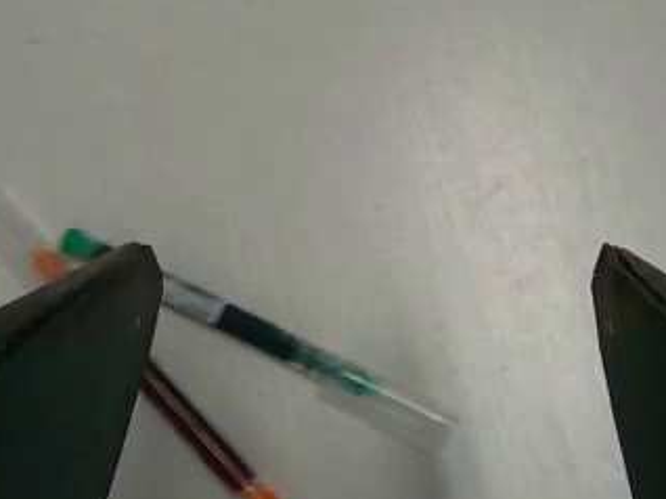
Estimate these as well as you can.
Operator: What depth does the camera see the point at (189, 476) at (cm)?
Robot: 27.3 cm
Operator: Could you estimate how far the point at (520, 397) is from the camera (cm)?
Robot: 27.0 cm
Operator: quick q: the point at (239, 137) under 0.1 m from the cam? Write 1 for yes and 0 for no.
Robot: 0
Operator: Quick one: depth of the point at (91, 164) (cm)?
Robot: 28.8 cm
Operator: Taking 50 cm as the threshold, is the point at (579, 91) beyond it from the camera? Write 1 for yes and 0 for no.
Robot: 0
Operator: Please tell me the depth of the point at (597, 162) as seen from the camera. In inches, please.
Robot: 11.0 in
